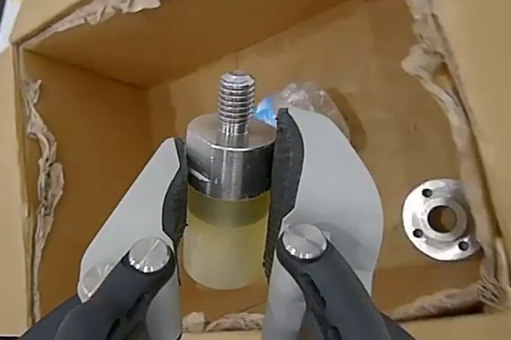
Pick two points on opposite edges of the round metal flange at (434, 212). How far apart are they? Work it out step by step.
Actual size ≈ 5.9 cm
Edge pixels: (425, 182), (449, 261)
Size in pixels = √((449 − 425)² + (261 − 182)²) = 83 px
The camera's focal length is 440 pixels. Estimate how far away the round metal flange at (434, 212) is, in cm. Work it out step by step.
Depth = focal length × actual size ÷ size in pixels = 440 × 5.9 ÷ 83 = 31.3 cm
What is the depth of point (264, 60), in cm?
42.2
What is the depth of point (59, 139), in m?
0.378
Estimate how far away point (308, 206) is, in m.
0.092
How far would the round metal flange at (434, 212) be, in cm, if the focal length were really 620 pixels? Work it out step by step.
Depth = focal length × actual size ÷ size in pixels = 620 × 5.9 ÷ 83 = 44.1 cm
